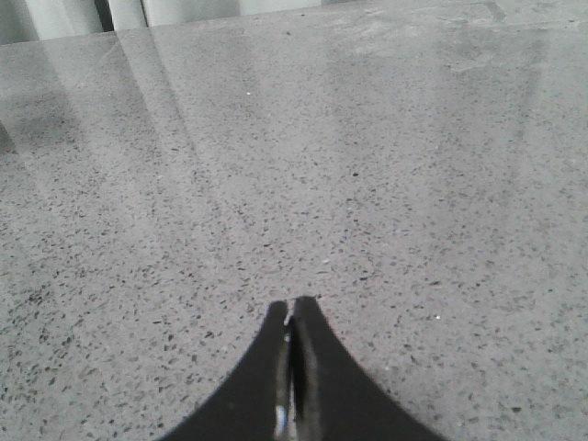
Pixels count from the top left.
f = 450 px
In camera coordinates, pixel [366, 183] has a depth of 25 centimetres.
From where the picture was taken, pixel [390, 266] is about 19 centimetres away.
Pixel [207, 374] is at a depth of 16 centimetres.
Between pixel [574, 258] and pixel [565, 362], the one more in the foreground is pixel [565, 362].
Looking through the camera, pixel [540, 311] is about 17 centimetres away.
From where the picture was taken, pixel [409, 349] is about 16 centimetres away.
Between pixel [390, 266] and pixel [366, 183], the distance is 7 centimetres.
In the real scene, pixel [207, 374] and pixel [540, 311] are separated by 12 centimetres, point to point.
